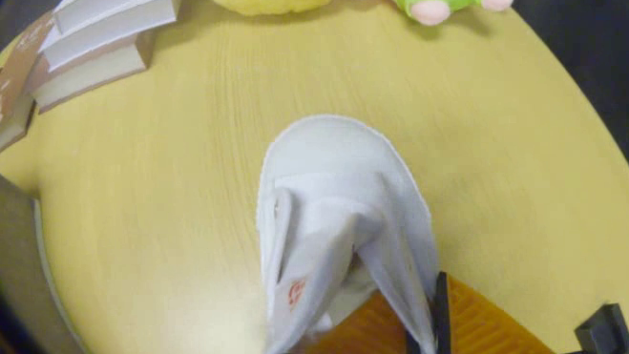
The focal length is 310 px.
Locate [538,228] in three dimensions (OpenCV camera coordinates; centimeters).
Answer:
(19.3, 5.7, 22.1)

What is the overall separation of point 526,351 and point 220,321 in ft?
0.63

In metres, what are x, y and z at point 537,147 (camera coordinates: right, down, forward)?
(0.225, -0.034, 0.259)

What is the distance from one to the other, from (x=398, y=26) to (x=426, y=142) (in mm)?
188

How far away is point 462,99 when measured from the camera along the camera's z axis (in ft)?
0.92

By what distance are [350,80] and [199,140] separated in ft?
0.50

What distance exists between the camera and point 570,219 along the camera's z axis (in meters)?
0.22

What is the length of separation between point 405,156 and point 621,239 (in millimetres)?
271

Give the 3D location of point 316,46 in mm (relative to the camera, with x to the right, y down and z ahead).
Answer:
(-7, -153, 304)

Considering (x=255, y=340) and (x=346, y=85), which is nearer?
(x=255, y=340)

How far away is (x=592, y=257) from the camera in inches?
8.06

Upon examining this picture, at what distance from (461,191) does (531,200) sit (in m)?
0.07

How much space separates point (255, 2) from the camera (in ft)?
0.91

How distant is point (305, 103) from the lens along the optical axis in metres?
0.27

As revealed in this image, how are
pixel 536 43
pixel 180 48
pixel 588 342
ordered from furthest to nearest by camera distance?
pixel 536 43, pixel 180 48, pixel 588 342

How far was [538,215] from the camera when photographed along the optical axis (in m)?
0.23

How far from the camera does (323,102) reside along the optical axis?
0.27 m

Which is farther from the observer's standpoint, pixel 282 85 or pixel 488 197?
pixel 282 85

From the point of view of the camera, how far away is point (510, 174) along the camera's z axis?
0.804ft

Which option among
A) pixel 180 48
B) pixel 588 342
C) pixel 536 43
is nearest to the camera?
pixel 588 342

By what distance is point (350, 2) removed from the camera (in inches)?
13.59

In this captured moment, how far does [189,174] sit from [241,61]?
13.7 cm

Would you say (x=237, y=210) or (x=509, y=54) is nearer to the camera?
(x=237, y=210)
